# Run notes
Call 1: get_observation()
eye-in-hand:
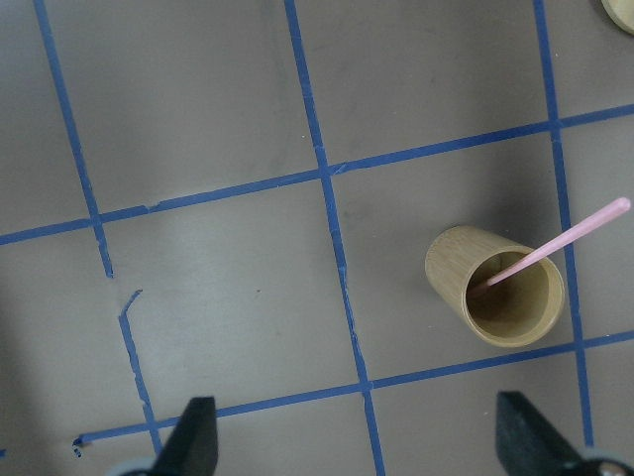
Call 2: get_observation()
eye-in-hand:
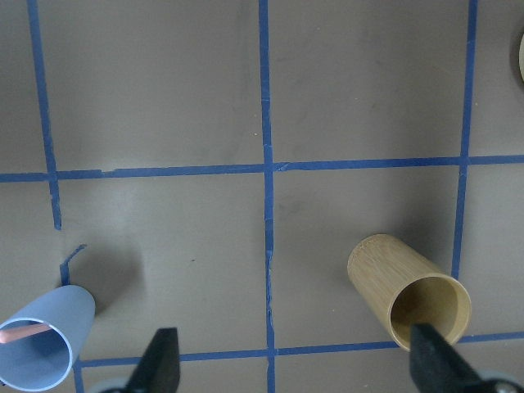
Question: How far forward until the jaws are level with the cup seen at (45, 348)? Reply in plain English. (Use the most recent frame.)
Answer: Approximately 24.3 cm.

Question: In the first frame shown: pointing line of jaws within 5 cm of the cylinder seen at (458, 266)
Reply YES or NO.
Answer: NO.

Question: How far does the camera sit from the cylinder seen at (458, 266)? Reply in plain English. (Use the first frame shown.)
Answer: About 38.5 cm.

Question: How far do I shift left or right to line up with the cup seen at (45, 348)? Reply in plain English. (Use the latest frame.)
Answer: For the cup seen at (45, 348): 25.2 cm left.

